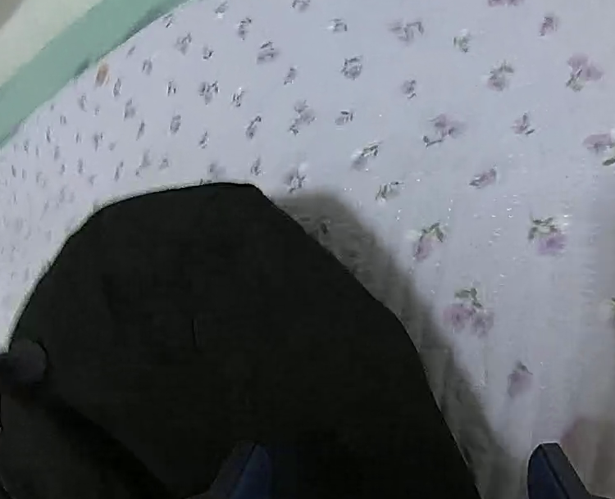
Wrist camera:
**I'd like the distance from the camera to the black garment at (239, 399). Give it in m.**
0.151 m.

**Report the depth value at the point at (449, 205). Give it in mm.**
163 mm.

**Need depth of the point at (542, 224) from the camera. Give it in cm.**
13.9 cm.

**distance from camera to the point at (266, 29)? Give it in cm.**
26.8 cm.

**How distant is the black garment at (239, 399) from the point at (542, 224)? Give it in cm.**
10.8 cm.

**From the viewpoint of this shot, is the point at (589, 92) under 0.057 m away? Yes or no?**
No.

